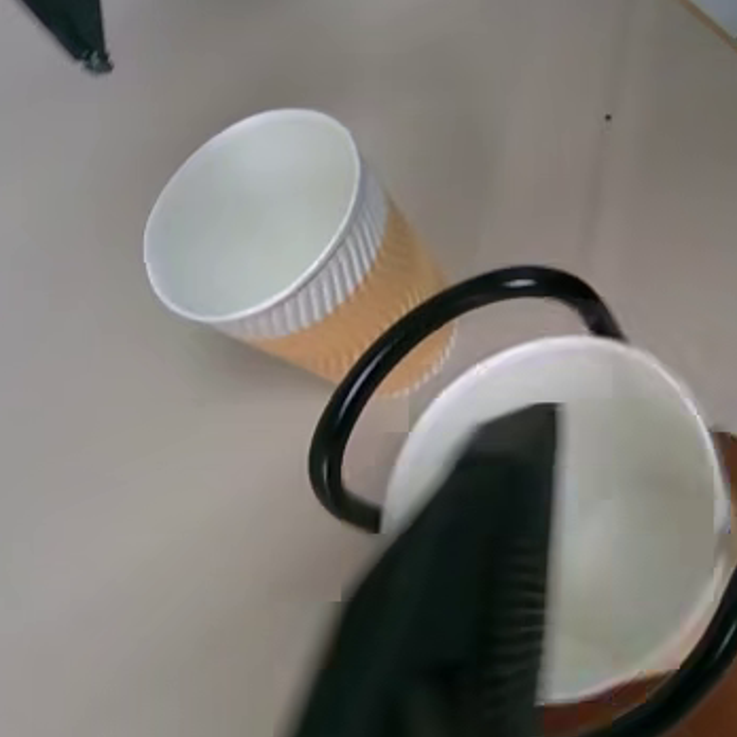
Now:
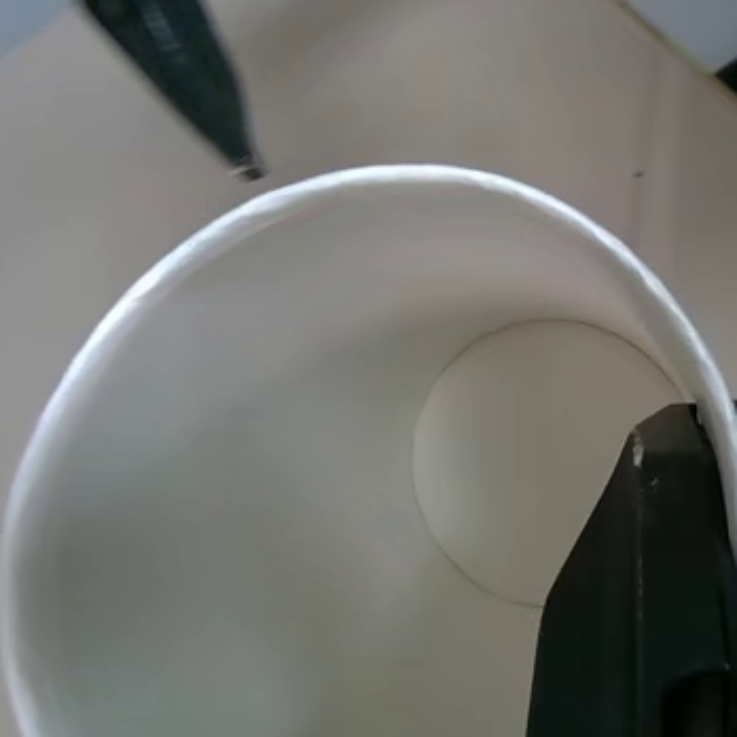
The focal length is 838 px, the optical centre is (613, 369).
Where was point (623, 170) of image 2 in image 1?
[597, 108]
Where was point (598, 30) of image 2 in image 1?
out of view
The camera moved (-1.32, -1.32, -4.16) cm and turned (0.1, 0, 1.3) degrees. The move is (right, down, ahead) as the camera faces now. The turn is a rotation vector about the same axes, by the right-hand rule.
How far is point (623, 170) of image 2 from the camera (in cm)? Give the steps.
Match in image 1: (597, 108)
Lens distortion: small
Without the rotation = (597, 108) rotated by (-0.1, 0, -1.3) degrees = (591, 110)
Disparity in y = 110 - 170 = -60 px
Pixels from centre = 110 - 369 = -259 px
Depth = (focal length * move down - pixels from centre * move ahead) / disparity = (838 * (-1.32) - (-259) * (-4.16)) / (-60) = (-1106.16 - 1077.44) / (-60) = -2183.6 / (-60) = 36.4 cm
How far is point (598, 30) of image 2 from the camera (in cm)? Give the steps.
Match in image 1: out of view, so can't triangulate
Depth: about 39.3 cm
